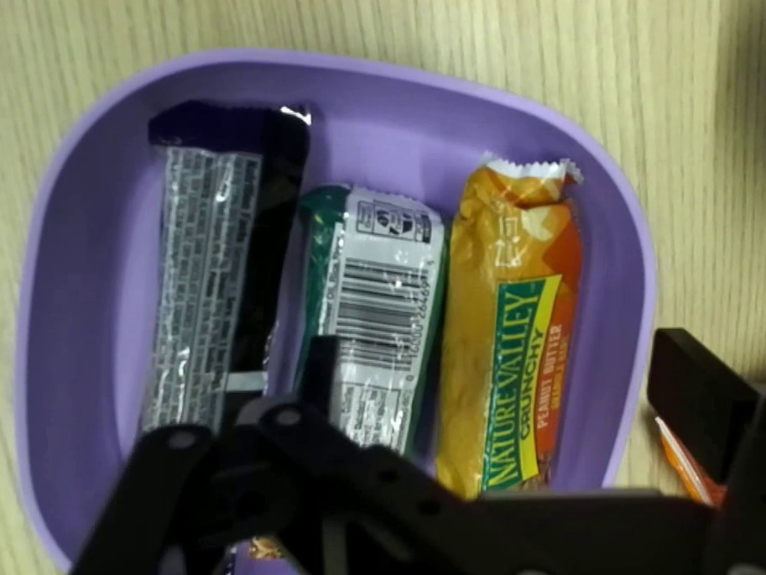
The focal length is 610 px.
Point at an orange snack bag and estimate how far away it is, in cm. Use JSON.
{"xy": [516, 243], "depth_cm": 17.1}
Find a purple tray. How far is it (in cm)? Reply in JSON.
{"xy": [408, 122], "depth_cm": 19.2}
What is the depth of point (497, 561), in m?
0.07
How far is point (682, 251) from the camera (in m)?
0.22
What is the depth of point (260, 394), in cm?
19.5
